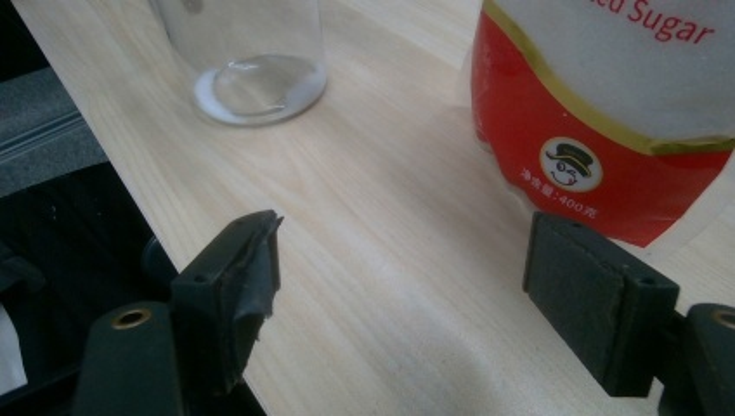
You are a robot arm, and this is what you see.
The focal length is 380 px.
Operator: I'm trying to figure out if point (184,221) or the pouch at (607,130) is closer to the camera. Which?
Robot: pouch at (607,130)
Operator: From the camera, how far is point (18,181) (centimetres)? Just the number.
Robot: 106.9
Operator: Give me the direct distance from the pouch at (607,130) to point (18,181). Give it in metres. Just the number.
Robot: 1.434
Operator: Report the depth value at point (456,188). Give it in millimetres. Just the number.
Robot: 177
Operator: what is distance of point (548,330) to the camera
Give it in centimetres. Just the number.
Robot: 13.6
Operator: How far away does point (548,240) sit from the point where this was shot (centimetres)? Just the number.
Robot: 8.8
